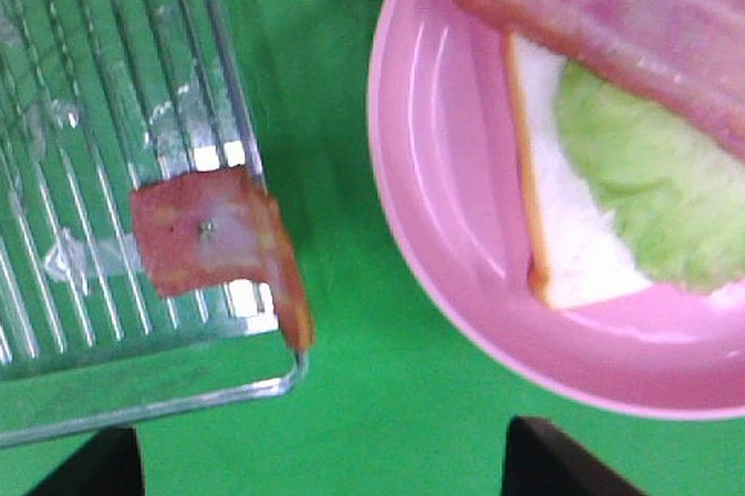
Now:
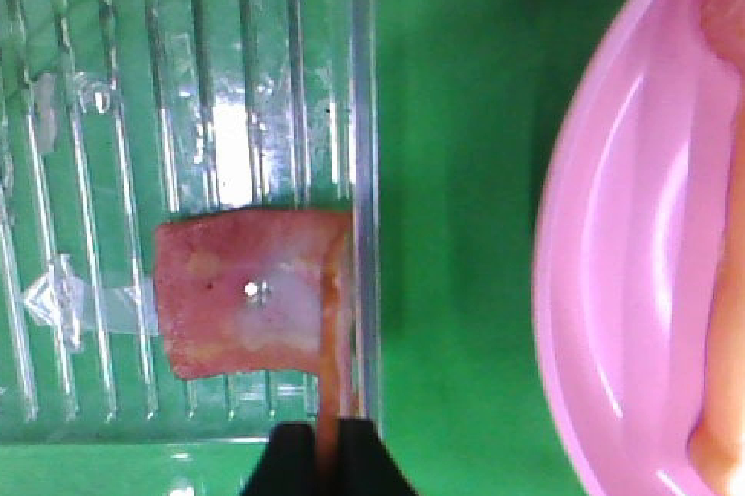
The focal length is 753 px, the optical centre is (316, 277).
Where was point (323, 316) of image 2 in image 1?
[254, 239]
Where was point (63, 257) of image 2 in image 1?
[65, 230]
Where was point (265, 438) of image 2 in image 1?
[231, 333]
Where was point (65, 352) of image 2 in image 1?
[78, 298]
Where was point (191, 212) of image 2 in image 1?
[148, 182]
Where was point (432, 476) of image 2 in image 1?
[355, 343]
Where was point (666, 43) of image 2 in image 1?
[435, 9]
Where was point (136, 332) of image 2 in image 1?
[126, 274]
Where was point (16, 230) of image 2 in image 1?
[29, 218]
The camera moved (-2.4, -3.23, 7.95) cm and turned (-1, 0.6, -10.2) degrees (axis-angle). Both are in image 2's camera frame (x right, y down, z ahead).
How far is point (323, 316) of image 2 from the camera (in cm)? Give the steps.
Same point in image 1: (254, 239)
Lens distortion: small
Without the rotation = (254, 239) rotated by (1, -0.6, 10.2) degrees = (255, 215)
Parallax in y = 215 - 316 = -101 px
Pixels from centre = 215 - 277 = -62 px
Depth = (focal length * move down - pixels from centre * move ahead) / parallax = (753 * (-3.23) - (-62) * 7.95) / (-101) = (-2432.19 - (-492.9)) / (-101) = -1939.29 / (-101) = 19.2 cm
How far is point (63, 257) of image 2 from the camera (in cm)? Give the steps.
Same point in image 1: (65, 230)
Lens distortion: small
Without the rotation = (65, 230) rotated by (1, -0.6, 10.2) degrees = (69, 172)
Parallax in y = 172 - 257 = -85 px
Pixels from centre = 172 - 277 = -105 px
Depth = (focal length * move down - pixels from centre * move ahead) / parallax = (753 * (-3.23) - (-105) * 7.95) / (-85) = (-2432.19 - (-834.75)) / (-85) = -1597.44 / (-85) = 18.8 cm
